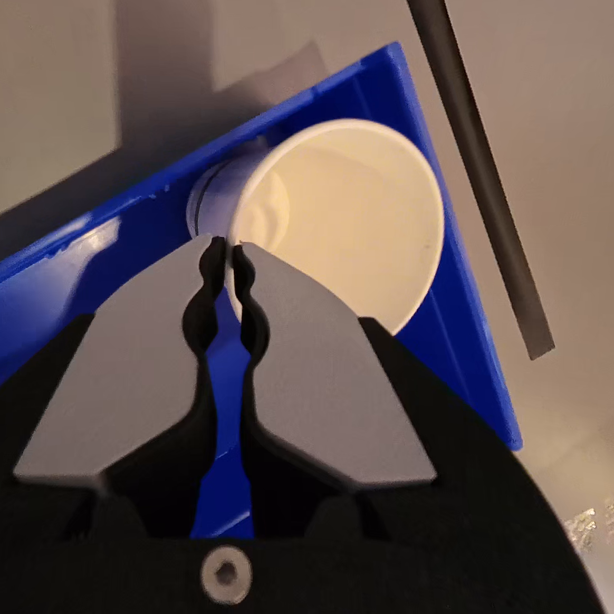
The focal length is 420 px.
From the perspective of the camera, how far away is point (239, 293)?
0.116 m

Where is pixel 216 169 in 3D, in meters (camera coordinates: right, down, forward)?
(-0.048, -0.071, 0.207)

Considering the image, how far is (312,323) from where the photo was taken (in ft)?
0.311

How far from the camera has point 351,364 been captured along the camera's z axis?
0.087 meters

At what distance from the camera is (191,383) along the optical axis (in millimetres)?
76

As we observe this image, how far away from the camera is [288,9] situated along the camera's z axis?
22.2cm

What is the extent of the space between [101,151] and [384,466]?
0.212 m

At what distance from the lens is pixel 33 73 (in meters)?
0.181

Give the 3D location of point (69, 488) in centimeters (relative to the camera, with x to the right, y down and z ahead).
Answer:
(-3.4, 2.6, 5.7)

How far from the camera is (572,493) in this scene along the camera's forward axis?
1.828 ft

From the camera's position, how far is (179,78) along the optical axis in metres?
0.211

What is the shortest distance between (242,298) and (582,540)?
0.652 meters

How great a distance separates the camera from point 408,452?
0.072m

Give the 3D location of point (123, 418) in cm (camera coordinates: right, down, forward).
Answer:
(-3.1, 1.8, 6.8)
